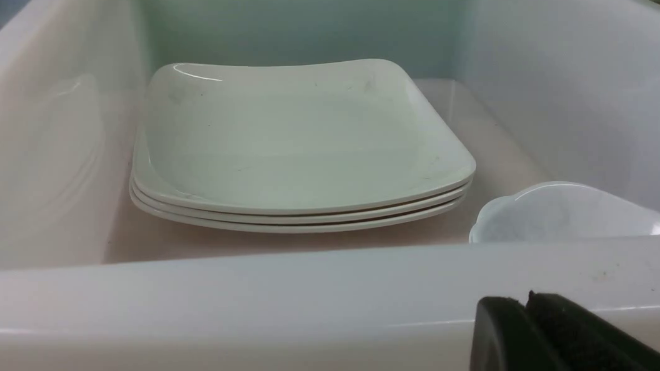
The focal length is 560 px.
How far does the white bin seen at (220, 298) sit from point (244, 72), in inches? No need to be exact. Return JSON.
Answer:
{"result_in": 17}
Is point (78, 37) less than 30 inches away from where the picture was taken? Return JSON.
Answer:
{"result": true}
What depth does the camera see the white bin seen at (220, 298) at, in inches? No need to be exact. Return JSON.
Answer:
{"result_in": 5}
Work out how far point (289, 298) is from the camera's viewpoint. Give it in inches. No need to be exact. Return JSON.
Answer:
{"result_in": 5}
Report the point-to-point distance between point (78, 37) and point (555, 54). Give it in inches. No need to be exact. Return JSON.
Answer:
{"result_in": 13}
